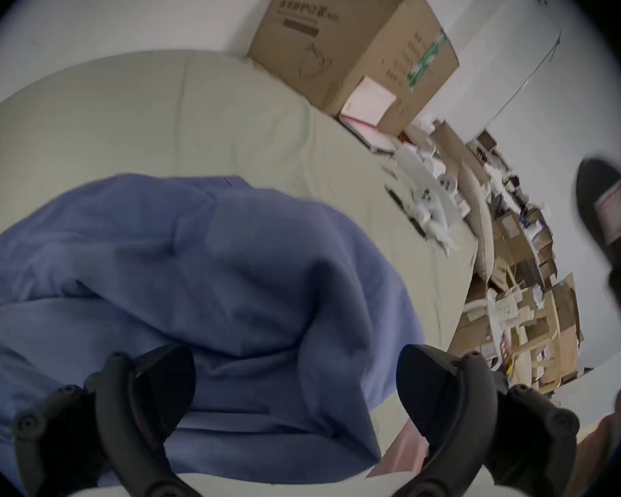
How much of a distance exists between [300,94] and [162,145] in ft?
1.733

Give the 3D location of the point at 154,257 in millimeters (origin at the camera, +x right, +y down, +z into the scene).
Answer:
(-117, 6, 130)

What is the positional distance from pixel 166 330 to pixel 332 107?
63.3 cm

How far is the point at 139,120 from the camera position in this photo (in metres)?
0.197

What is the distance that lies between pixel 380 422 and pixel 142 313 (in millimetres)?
236

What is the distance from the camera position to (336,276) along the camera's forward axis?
0.133 m

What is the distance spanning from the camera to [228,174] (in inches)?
8.79

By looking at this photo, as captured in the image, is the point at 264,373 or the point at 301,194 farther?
the point at 301,194

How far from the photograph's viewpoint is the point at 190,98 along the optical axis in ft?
0.898

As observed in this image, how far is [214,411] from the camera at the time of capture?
105 millimetres

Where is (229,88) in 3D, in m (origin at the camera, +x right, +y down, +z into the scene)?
(-0.173, -0.361, 0.359)

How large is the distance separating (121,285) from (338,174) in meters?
0.336

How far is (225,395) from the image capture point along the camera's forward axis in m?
0.114

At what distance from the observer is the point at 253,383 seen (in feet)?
0.414

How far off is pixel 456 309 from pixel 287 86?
0.767 m

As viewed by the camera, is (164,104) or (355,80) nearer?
(164,104)

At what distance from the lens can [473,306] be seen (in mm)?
819

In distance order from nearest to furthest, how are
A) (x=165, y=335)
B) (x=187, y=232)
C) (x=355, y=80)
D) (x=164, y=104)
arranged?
(x=165, y=335)
(x=187, y=232)
(x=164, y=104)
(x=355, y=80)

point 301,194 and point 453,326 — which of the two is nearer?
point 301,194

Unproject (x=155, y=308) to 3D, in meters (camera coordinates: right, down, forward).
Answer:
(-0.107, 0.041, 0.116)

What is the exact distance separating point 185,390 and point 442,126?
1.767 m

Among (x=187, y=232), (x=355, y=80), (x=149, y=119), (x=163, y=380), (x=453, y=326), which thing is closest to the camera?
(x=163, y=380)

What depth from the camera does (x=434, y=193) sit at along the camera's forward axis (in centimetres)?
47.7
